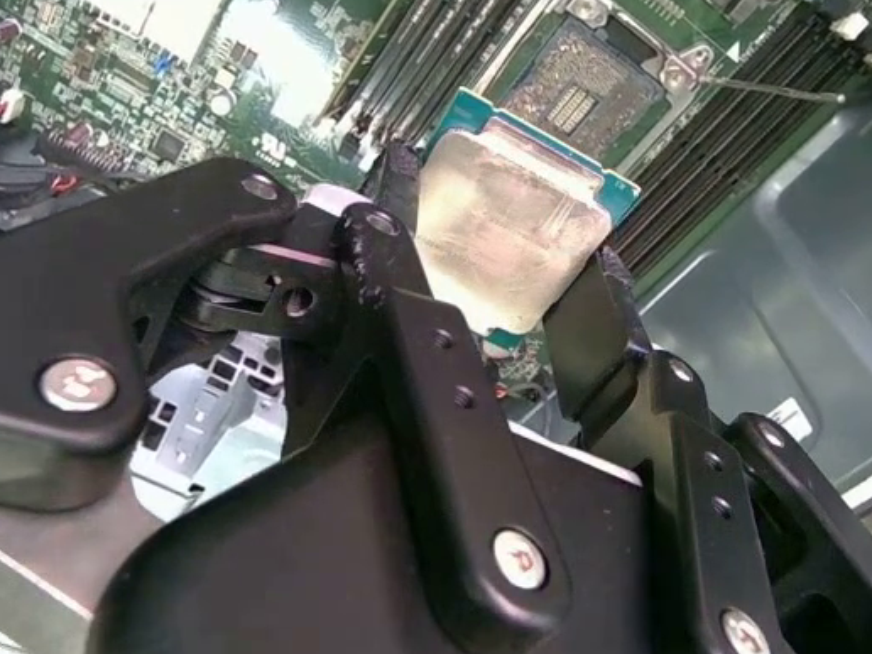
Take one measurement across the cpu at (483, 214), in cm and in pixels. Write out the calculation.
Actual size ≈ 4.1 cm
Edges: (420, 177), (578, 271)
Apparent size = √((578 - 420)² + (271 - 177)²) = 184 px
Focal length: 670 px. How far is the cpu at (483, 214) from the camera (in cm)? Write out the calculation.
Depth = focal length · actual size / apparent size = 670 · 4.1 / 184 = 14.9 cm
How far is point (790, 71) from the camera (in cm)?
26.4
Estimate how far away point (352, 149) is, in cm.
28.4
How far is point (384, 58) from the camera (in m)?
0.264
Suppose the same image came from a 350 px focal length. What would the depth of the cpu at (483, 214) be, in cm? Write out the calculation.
Depth = focal length · actual size / apparent size = 350 · 4.1 / 184 = 7.8 cm
